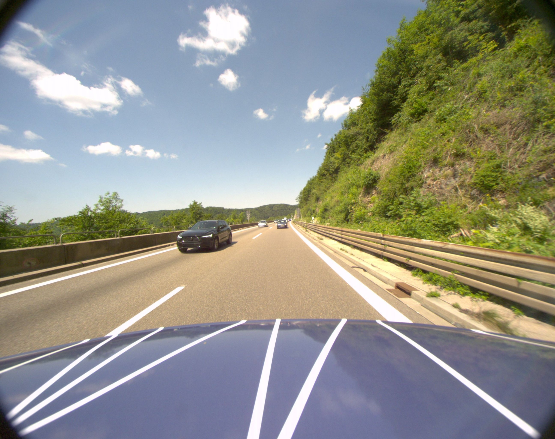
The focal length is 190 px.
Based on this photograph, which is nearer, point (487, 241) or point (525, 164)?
point (487, 241)

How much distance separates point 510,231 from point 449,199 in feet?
7.88

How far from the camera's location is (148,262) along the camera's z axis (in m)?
8.41

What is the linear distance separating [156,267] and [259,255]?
4.10 meters

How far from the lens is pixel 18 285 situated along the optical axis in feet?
17.6

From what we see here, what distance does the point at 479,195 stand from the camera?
5.94 meters

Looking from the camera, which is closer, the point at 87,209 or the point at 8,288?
the point at 8,288

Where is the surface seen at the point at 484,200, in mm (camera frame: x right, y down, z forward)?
(6260, -639, 5923)

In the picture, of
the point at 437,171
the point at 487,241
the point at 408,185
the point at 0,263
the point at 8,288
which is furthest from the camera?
the point at 408,185

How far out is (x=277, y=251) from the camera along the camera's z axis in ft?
32.7

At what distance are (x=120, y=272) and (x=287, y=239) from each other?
1098 cm

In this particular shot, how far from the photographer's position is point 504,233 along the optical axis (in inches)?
184

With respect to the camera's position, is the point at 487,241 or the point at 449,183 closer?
the point at 487,241

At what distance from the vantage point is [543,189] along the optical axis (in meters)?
4.65

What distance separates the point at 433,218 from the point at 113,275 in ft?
36.4

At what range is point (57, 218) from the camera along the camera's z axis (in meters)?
16.2

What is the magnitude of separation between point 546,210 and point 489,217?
898mm

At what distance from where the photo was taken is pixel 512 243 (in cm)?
384

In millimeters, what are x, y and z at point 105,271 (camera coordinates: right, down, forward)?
(-6211, 1785, 7005)

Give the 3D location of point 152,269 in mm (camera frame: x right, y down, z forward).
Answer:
(-4613, 1749, 7112)

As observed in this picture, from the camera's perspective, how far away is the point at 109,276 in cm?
632

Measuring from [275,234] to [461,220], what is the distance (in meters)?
15.4

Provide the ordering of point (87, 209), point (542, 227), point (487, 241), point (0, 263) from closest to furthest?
point (542, 227) < point (487, 241) < point (0, 263) < point (87, 209)
